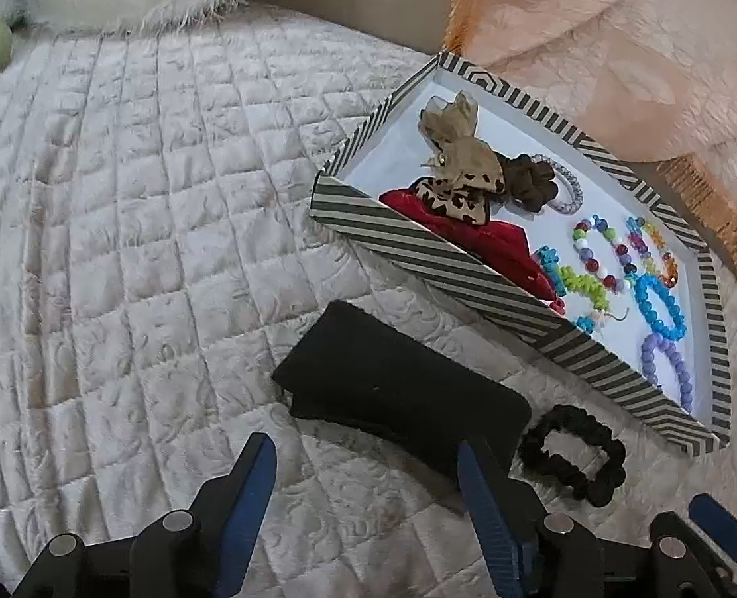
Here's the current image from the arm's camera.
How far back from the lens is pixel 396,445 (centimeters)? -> About 17.2cm.
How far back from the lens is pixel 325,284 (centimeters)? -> About 20.6cm.
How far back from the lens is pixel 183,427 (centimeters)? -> About 14.9cm.
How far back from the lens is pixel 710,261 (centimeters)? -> About 30.3cm.
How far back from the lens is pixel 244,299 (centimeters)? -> About 18.9cm.
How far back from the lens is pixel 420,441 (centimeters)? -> About 15.4cm.
